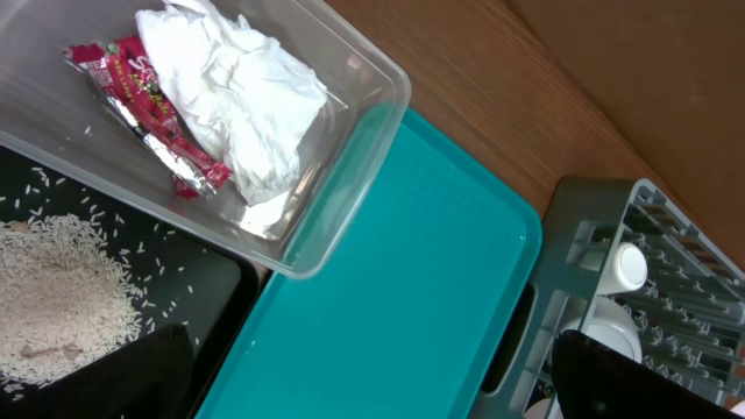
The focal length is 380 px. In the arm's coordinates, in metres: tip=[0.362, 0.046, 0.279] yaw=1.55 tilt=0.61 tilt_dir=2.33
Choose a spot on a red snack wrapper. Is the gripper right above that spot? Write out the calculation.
Red snack wrapper: at (114, 62)
Spot straight below the gripper: (243, 242)
Gap right in the picture ≈ -0.087 m
Gap up in the picture ≈ 0.132 m
Picture right, in the arm's axes = (cos(yaw), sin(yaw)) = (cos(1.55), sin(1.55)) = (0.021, 1.000)
Picture up, in the arm's axes = (-sin(yaw), cos(yaw)) = (-1.000, 0.021)
Move = gap right × picture right + gap up × picture up = -0.087 × (0.021, 1.000) + 0.132 × (-1.000, 0.021) = (-0.134, -0.084) m
Target = tip + move = (0.362, 0.046) + (-0.134, -0.084) = (0.228, -0.038) m
Distance to move = √((-0.134)² + (-0.084)²) = 0.158 m
Lined up (within 0.02 m)? 0.158 ≥ 0.02, so no
